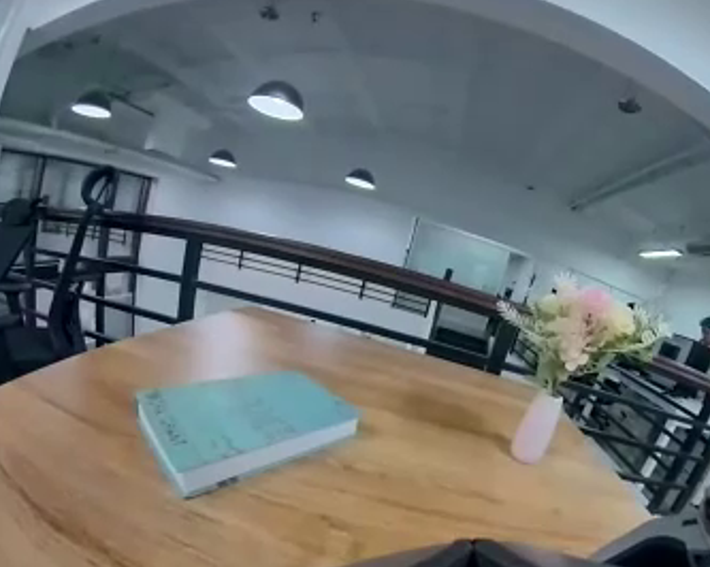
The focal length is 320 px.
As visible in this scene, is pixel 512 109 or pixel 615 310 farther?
pixel 512 109

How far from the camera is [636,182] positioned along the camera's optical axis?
3.227 m

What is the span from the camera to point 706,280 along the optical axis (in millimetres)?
3431

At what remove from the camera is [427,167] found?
549.0 cm

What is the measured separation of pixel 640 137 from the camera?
268.8cm

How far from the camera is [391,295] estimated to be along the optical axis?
19.828 feet

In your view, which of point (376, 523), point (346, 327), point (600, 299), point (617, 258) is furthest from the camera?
point (617, 258)

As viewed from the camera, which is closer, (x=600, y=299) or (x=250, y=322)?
(x=600, y=299)

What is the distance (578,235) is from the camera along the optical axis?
15.762 ft

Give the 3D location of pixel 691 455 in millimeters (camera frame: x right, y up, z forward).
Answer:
(1594, -747, 830)

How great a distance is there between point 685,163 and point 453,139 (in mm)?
3144

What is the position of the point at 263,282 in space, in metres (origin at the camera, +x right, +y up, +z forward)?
(-1.754, 0.052, 6.568)

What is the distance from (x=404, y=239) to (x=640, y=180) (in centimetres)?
378.8

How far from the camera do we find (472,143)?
4634 millimetres

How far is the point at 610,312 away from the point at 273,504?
0.422 metres

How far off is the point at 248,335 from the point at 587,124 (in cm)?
409.4

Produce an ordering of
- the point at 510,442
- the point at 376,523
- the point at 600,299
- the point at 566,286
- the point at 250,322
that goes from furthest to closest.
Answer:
the point at 250,322
the point at 510,442
the point at 566,286
the point at 600,299
the point at 376,523

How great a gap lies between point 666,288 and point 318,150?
6.811 m

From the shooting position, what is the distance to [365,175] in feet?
18.623

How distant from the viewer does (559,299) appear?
0.355m

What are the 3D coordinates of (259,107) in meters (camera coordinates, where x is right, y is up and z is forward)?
(-0.931, 1.622, 3.088)

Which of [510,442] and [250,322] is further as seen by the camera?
[250,322]

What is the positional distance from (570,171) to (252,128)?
5.347 meters
